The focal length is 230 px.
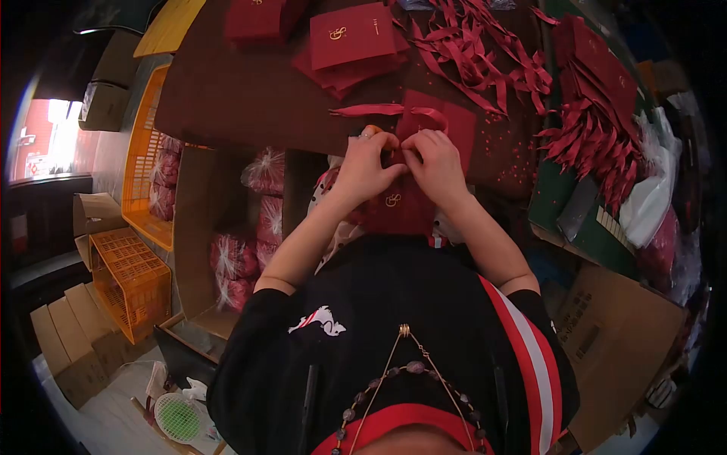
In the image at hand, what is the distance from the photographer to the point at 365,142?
32.5 cm

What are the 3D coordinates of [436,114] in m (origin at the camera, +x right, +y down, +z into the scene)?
(0.121, -0.187, 0.338)

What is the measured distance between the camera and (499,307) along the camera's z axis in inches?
8.89

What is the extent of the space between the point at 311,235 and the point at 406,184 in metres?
0.225

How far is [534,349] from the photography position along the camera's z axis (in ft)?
0.518

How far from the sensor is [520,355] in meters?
0.161

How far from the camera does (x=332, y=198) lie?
0.323m

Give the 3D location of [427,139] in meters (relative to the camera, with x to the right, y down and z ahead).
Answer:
(0.092, -0.126, 0.305)

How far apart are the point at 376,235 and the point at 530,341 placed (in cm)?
34.6

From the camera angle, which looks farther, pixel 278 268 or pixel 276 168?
pixel 276 168

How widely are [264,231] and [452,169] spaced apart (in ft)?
1.916

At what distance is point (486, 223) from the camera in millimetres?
314

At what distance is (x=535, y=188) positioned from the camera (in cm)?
35.8

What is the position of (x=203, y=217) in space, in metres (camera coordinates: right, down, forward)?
(-0.590, -0.041, 0.715)

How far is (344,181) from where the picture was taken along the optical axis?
32.1 centimetres

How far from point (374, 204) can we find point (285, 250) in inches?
7.95

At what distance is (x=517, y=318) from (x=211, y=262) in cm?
90.7

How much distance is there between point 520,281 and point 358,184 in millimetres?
294

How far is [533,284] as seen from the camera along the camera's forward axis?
295mm
